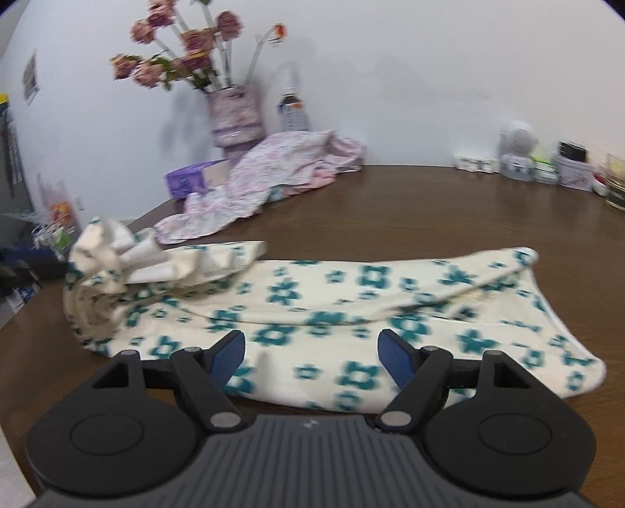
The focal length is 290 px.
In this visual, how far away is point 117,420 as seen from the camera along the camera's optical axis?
4.6 centimetres

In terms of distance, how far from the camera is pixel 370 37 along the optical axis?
20.21 inches

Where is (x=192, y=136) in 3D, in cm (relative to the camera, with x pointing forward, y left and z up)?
(81.0, 38.0, 40.7)

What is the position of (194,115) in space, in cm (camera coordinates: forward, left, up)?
(76.9, 36.5, 46.3)

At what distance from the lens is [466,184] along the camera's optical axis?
48.7 cm

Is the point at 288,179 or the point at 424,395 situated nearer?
the point at 424,395

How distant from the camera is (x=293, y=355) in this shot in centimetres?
19.1

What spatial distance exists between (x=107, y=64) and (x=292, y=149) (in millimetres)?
1001

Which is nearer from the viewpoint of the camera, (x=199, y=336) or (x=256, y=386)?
(x=256, y=386)

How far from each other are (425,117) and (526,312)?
1.811 ft

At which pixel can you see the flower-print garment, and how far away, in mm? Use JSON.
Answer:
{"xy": [336, 313], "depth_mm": 208}

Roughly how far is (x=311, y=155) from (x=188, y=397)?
0.57 m

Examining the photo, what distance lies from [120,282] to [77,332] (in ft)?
0.25

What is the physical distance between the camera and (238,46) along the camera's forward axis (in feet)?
2.01

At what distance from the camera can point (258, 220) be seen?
1.449 feet

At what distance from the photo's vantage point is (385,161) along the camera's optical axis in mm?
668

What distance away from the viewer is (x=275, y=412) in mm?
165

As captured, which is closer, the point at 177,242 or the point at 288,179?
the point at 177,242
